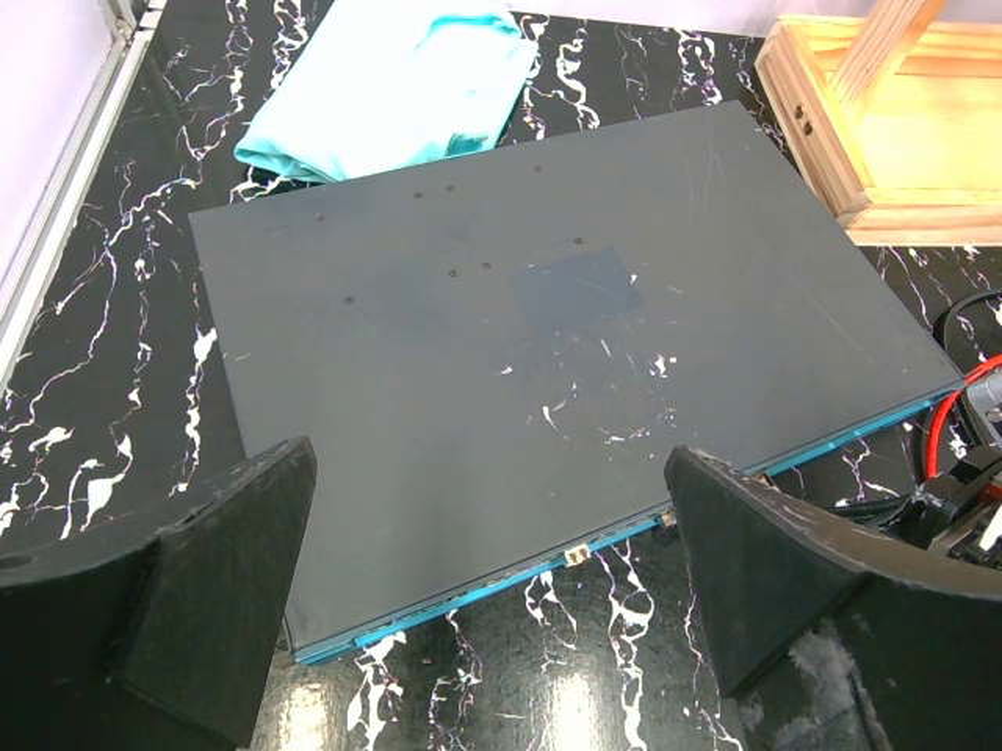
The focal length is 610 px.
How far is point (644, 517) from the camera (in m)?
0.332
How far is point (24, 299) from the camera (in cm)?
40.2
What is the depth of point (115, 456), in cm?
35.8
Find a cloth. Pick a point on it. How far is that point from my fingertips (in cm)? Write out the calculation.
Where the fingertips would meet: at (495, 460), depth ≈ 14.9 cm
Cloth: at (398, 82), depth ≈ 50.4 cm
Ahead = object depth − fingertip depth = 50.4 − 14.9 = 35.5 cm
Right of the fingertips ≈ -8.5 cm
Down from the fingertips ≈ -26.8 cm
Total distance = √(ahead² + right² + down²) = √(35.5² + (-8.5)² + (-26.8)²) = 45.3 cm
